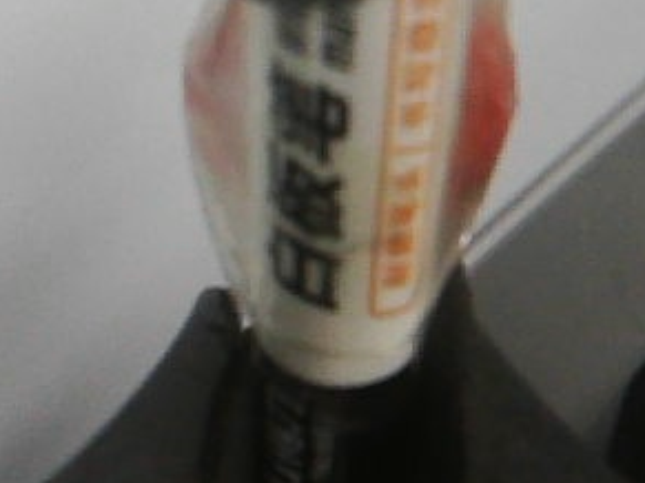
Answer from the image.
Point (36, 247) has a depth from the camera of 294 millimetres.
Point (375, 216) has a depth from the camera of 84 millimetres.
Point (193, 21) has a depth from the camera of 273 millimetres.
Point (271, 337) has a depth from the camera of 99 millimetres.
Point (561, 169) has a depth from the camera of 414 millimetres.
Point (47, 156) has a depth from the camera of 276 millimetres.
